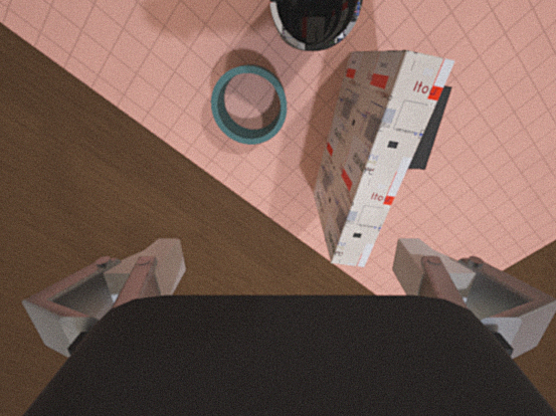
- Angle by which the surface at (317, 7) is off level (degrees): 0
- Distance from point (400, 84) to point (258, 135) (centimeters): 18.8
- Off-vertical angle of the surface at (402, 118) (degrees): 90
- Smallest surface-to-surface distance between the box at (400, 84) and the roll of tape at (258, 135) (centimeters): 6.8
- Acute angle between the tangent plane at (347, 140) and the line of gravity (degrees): 0
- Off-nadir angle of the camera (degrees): 32
